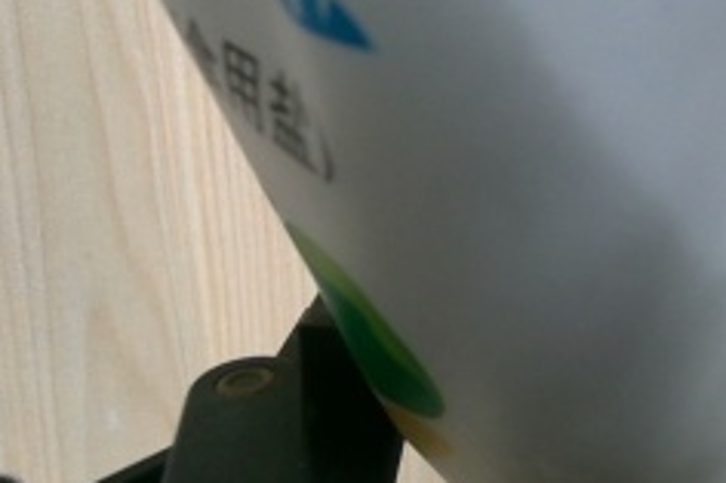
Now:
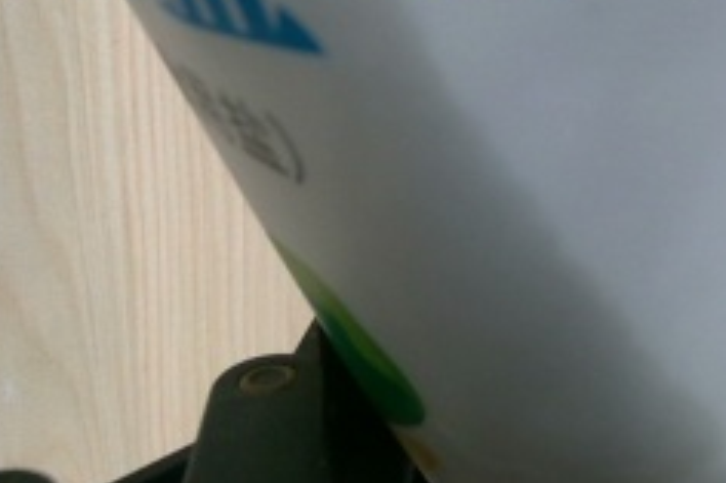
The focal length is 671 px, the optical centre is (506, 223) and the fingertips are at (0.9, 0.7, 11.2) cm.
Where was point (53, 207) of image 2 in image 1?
[142, 239]
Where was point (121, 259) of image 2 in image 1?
[205, 286]
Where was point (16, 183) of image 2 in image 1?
[109, 218]
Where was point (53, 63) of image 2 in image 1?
[135, 99]
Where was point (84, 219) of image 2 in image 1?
[170, 250]
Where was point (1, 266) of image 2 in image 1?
[99, 298]
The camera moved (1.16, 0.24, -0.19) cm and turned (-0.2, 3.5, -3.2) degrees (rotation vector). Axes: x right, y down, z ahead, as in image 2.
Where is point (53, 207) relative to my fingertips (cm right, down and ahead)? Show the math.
In image 1: (142, 239)
Lens distortion: small
With the camera's turn undone = (142, 239) rotated by (0.2, -3.5, 3.2) degrees = (87, 215)
Parallax in x = 87 - 53 = 34 px
Pixels from centre = 87 - 506 = -419 px
Depth = (focal length · move right - pixels from centre · move ahead) / parallax = (671 · 1.16 - (-419) · (-0.19)) / 34 = (778.36 - 79.61) / 34 = 698.75 / 34 = 20.6 cm
Right of the camera ≈ -14.1 cm
Down from the camera ≈ -0.5 cm
From the fingertips = (right, down, depth) - fingertips = (-14.1, -0.5, 20.6) - (0.9, 0.7, 11.2) = (-15.0, -1.2, 9.4) cm
Between the fingers? no
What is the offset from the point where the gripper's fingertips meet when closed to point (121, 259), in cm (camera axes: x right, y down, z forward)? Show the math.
In image 1: (205, 286)
Lens distortion: small
With the camera's turn undone = (205, 286) rotated by (0.2, -3.5, 3.2) degrees = (151, 267)
Parallax in x = 151 - 121 = 30 px
Pixels from centre = 151 - 506 = -355 px
Depth = (focal length · move right - pixels from centre · move ahead) / parallax = (671 · 1.16 - (-355) · (-0.19)) / 30 = (778.36 - 67.45) / 30 = 710.91 / 30 = 23.7 cm
Right of the camera = (x - centre x) · depth / focal length = (121 - 506) · 23.7 / 671 = -13.6 cm
Down from the camera = (y - centre y) · depth / focal length = (259 - 223) · 23.7 / 671 = 1.3 cm
From the fingertips = (right, down, depth) - fingertips = (-13.6, 1.3, 23.7) - (0.9, 0.7, 11.2) = (-14.5, 0.6, 12.5) cm
Between the fingers? no
